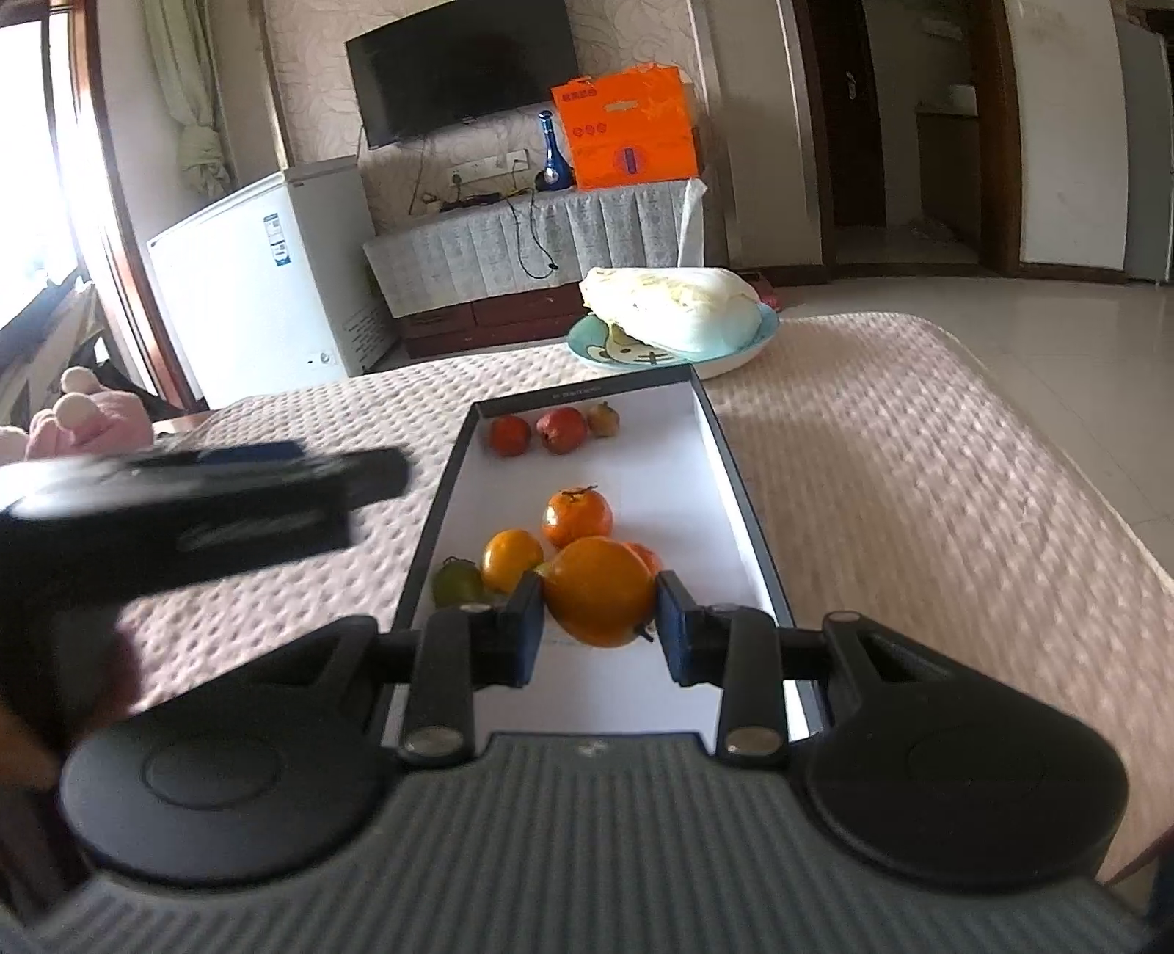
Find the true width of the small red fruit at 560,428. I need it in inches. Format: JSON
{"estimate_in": 1.4}
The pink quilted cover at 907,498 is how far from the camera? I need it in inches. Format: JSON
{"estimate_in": 11.6}
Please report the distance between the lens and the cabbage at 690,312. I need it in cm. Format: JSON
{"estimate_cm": 44.5}
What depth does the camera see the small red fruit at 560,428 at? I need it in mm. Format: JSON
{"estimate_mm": 389}
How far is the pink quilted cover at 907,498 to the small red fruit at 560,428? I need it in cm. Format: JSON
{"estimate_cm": 24.0}
